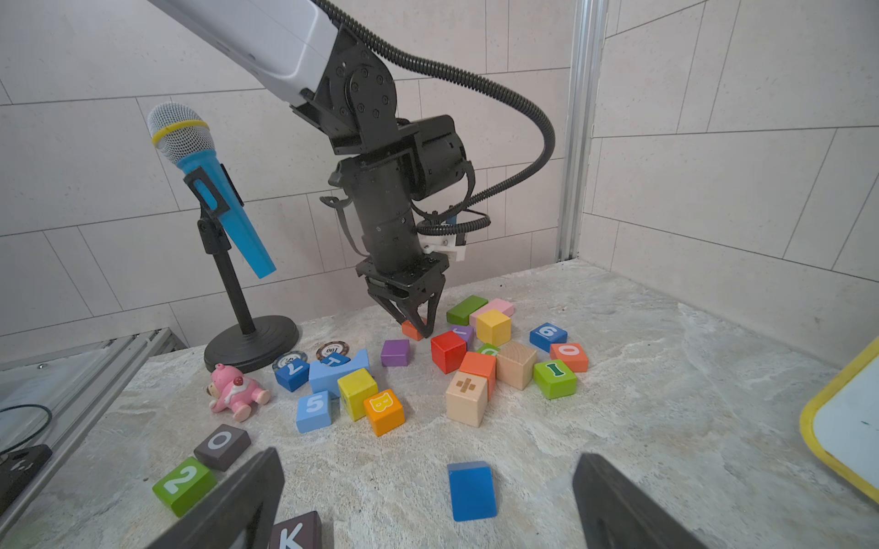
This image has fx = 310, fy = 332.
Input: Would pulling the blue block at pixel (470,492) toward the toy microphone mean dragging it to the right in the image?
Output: no
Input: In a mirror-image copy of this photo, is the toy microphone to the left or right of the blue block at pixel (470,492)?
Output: right
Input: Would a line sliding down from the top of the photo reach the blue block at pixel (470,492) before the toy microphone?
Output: no
